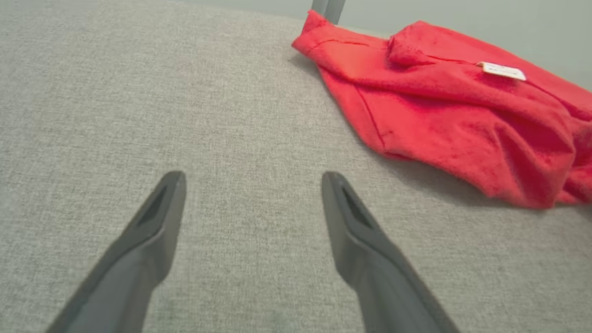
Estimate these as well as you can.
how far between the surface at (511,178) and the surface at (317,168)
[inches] About 4.4 inches
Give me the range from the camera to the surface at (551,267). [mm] About 202 millimetres
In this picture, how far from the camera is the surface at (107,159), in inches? About 6.7 inches
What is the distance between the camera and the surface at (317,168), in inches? About 8.1 inches
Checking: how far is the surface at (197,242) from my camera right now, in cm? About 15.4 centimetres
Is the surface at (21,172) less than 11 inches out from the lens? Yes
